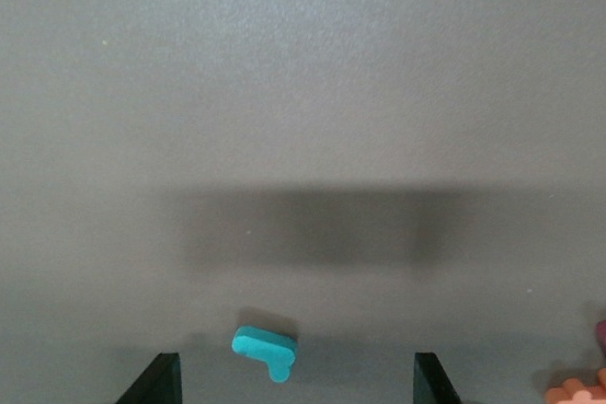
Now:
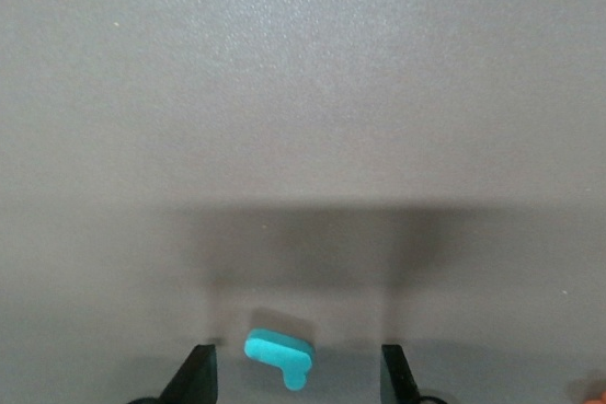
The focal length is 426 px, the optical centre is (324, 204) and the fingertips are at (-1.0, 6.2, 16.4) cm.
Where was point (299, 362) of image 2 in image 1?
[283, 357]
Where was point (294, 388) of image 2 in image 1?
[279, 380]
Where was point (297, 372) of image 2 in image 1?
[281, 366]
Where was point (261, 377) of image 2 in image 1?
[248, 370]
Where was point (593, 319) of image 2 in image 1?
[556, 314]
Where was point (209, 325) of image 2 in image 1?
[198, 315]
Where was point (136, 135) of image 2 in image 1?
[133, 125]
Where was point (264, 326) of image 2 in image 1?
[252, 323]
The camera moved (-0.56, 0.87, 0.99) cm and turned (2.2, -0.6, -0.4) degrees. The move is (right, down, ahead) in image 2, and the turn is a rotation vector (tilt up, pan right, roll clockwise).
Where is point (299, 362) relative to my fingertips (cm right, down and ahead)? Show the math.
Match in image 1: (283, 357)
Lens distortion: small
With the camera's turn undone = (283, 357) rotated by (-2.2, 0.6, 0.4) degrees = (286, 375)
Shift in x = 286 - 299 = -13 px
Pixels from centre = 286 - 324 = -38 px
Depth = (focal length * move right - pixels from centre * move ahead) / shift = (426 * (-0.56) - (-38) * 0.99) / (-13) = (-238.56 - (-37.62)) / (-13) = -200.94 / (-13) = 15.5 cm
Right of the camera = (x - centre x) * depth / focal length = (299 - 324) * 15.5 / 426 = -0.9 cm
Down from the camera = (y - centre y) * depth / focal length = (362 - 204) * 15.5 / 426 = 5.7 cm
Offset = (right, down, depth) - fingertips = (-0.9, 5.7, 15.5) - (-1.0, 6.2, 16.4) = (0.1, -0.5, -0.9) cm
Between the fingers? yes
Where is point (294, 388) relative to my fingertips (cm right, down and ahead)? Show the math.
Match in image 1: (279, 380)
Lens distortion: small
With the camera's turn undone = (279, 380) rotated by (-2.2, 0.6, 0.4) degrees = (281, 399)
Shift in x = 281 - 294 = -13 px
Pixels from centre = 281 - 324 = -43 px
Depth = (focal length * move right - pixels from centre * move ahead) / shift = (426 * (-0.56) - (-43) * 0.99) / (-13) = (-238.56 - (-42.57)) / (-13) = -195.99 / (-13) = 15.1 cm
Right of the camera = (x - centre x) * depth / focal length = (294 - 324) * 15.1 / 426 = -1.1 cm
Down from the camera = (y - centre y) * depth / focal length = (388 - 204) * 15.1 / 426 = 6.5 cm
Offset = (right, down, depth) - fingertips = (-1.1, 6.5, 15.1) - (-1.0, 6.2, 16.4) = (-0.1, 0.3, -1.3) cm
Between the fingers? yes
